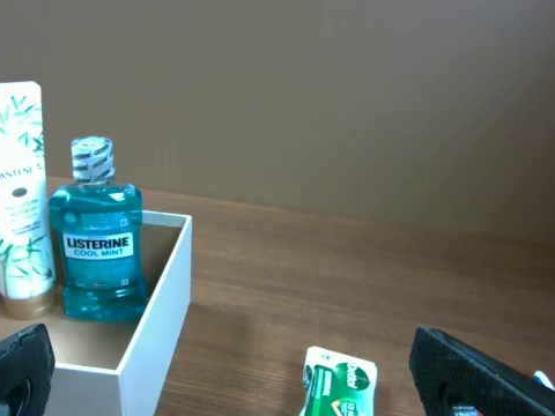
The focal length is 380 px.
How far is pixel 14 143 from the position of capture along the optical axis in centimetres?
27.7

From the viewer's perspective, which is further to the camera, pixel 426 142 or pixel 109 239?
pixel 426 142

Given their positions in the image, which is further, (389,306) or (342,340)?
(389,306)

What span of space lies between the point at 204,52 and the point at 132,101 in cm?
14.2

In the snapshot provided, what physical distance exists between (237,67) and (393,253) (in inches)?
13.77

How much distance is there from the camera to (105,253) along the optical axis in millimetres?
312

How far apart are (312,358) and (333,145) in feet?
1.19

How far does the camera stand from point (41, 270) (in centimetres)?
32.1

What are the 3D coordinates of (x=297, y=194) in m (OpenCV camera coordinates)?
(0.032, -0.022, 0.631)

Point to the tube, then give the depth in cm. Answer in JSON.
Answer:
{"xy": [12, 190], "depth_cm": 28.3}

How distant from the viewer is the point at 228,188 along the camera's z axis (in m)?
0.63

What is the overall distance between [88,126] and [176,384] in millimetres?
479

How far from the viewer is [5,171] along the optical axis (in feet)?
0.91

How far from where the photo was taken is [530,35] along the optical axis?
511 mm

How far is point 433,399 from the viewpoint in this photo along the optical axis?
0.09 metres

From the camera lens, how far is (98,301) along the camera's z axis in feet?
1.08

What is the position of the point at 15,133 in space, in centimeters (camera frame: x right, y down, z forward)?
(-20.7, -5.9, 27.6)

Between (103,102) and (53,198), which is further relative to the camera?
(103,102)

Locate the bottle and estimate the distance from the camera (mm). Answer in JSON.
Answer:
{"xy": [101, 245], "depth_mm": 307}
